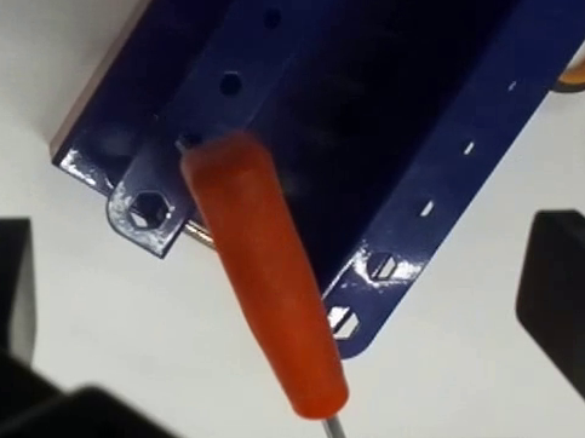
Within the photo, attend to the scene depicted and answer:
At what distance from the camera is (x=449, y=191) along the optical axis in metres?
0.30

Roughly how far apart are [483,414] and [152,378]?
0.499 ft

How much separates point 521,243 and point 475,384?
67 mm

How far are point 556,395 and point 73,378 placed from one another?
21.9cm

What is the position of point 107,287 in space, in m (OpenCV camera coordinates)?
(-0.080, 0.030, 0.376)

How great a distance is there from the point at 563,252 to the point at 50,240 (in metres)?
0.26

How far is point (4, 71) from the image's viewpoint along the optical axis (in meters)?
0.35

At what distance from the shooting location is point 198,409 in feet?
1.29

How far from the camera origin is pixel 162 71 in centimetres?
32.3

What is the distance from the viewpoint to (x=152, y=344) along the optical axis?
1.261ft

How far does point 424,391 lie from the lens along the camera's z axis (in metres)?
0.41

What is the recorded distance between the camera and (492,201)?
405 millimetres

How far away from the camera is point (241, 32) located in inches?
11.55

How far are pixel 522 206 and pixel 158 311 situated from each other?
0.17 metres

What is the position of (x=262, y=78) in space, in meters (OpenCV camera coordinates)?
(-0.011, -0.047, 0.298)

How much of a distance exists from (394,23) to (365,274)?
0.367 feet

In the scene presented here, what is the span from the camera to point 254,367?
1.297ft

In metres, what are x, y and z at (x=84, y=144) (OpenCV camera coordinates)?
(-0.079, -0.028, 0.329)
